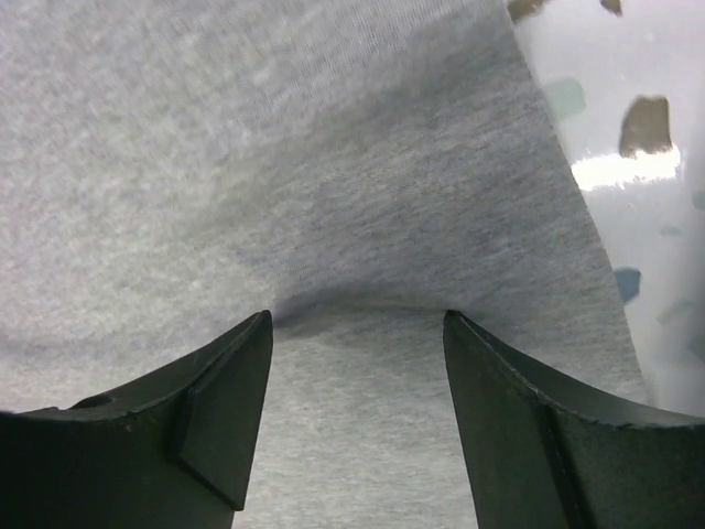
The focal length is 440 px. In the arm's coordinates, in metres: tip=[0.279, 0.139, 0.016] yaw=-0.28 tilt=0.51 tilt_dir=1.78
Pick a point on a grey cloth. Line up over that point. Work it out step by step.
Grey cloth: at (332, 165)
Where the gripper would land: (365, 307)
Gap right in the picture ~ -0.011 m
Gap up in the picture ~ 0.051 m
Picture right, in the arm's axes = (cos(yaw), sin(yaw)) = (cos(-0.28), sin(-0.28)) = (0.961, -0.276)
Picture up, in the arm's axes = (-sin(yaw), cos(yaw)) = (0.276, 0.961)
Move = gap right * picture right + gap up * picture up = -0.011 * (0.961, -0.276) + 0.051 * (0.276, 0.961) = (0.004, 0.052) m
Target = tip + move = (0.279, 0.139) + (0.004, 0.052) = (0.283, 0.191) m
Length of the move = sqrt(0.004**2 + 0.052**2) = 0.052 m
Lined up before the move (within 0.02 m)? 0.052 >= 0.02, so no
